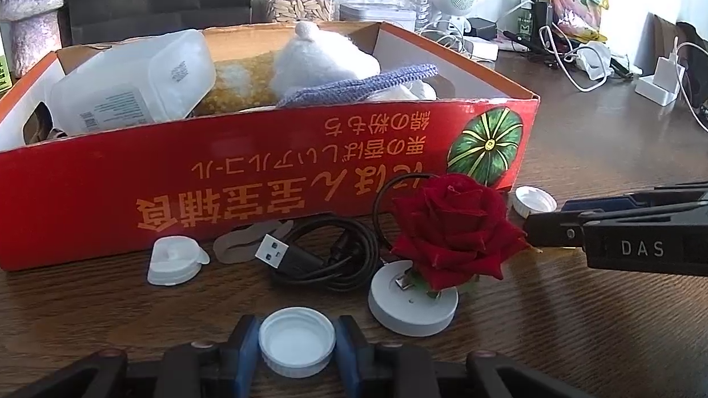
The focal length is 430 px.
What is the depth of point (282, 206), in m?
0.218
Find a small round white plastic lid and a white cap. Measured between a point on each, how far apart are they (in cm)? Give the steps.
Small round white plastic lid: at (296, 336), depth ≈ 15.4 cm
White cap: at (178, 258), depth ≈ 19.7 cm
Gap across the image ≈ 6.1 cm
Depth gap = 19.7 − 15.4 = 4.3 cm
Distance = √(gap across the image² + depth gap²) = √(6.1² + 4.3²) = 7.5 cm
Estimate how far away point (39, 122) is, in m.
0.261
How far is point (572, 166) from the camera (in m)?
0.314
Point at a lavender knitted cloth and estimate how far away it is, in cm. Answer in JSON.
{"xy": [346, 91], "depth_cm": 19.6}
